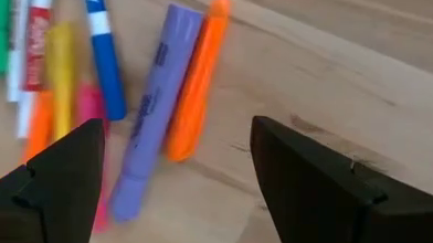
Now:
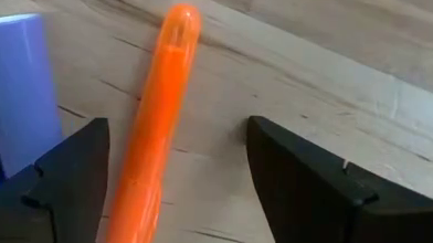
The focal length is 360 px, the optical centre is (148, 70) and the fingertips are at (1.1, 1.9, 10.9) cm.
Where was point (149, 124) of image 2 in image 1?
[198, 61]
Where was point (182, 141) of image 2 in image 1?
[224, 80]
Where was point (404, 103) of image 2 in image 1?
[369, 61]
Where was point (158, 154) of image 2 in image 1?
[203, 80]
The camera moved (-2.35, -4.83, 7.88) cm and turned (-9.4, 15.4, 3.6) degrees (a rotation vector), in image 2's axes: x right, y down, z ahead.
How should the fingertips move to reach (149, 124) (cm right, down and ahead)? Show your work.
Match in image 1: (198, 61)
Lens distortion: small
Corrected for the turn = (198, 61) rotated by (9.4, -15.4, -3.6) degrees = (98, 1)
Shift in y = 1 - 124 = -123 px
Pixels from centre = 1 - 70 = -69 px
Depth = (focal length * move down - pixels from centre * move ahead) / shift = (360 * (-4.83) - (-69) * 7.88) / (-123) = (-1738.8 - (-543.72)) / (-123) = -1195.08 / (-123) = 9.7 cm
Right of the camera = (x - centre x) * depth / focal length = (149 - 148) * 9.7 / 360 = 0.0 cm
Down from the camera = (y - centre y) * depth / focal length = (124 - 70) * 9.7 / 360 = 1.5 cm
Offset = (right, down, depth) - fingertips = (0.0, 1.5, 9.7) - (1.1, 1.9, 10.9) = (-1.1, -0.4, -1.2) cm
Between the fingers? yes
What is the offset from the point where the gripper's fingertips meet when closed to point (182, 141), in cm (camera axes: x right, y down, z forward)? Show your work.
Match in image 1: (224, 80)
Lens distortion: small
Corrected for the turn = (224, 80) rotated by (9.4, -15.4, -3.6) degrees = (125, 19)
Shift in y = 19 - 141 = -122 px
Pixels from centre = 19 - 70 = -51 px
Depth = (focal length * move down - pixels from centre * move ahead) / shift = (360 * (-4.83) - (-51) * 7.88) / (-122) = (-1738.8 - (-401.88)) / (-122) = -1336.92 / (-122) = 11.0 cm
Right of the camera = (x - centre x) * depth / focal length = (182 - 148) * 11.0 / 360 = 1.0 cm
Down from the camera = (y - centre y) * depth / focal length = (141 - 70) * 11.0 / 360 = 2.2 cm
Offset = (right, down, depth) - fingertips = (1.0, 2.2, 11.0) - (1.1, 1.9, 10.9) = (-0.1, 0.3, 0.1) cm
Between the fingers? yes
